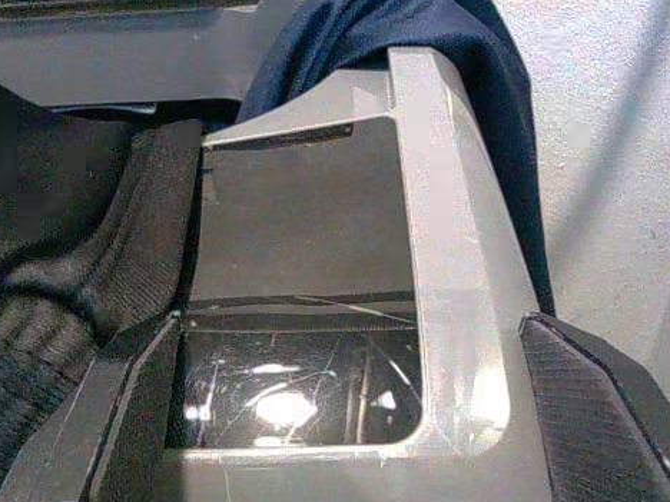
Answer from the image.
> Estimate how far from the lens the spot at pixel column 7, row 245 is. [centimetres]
10.8 centimetres
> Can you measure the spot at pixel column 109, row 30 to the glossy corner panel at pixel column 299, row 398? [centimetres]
35.5 centimetres
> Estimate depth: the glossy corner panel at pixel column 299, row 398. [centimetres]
10.5 centimetres
